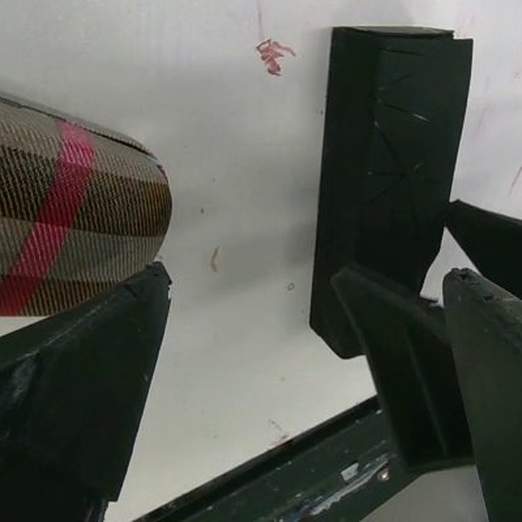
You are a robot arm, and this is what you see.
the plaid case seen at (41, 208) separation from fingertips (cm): 8
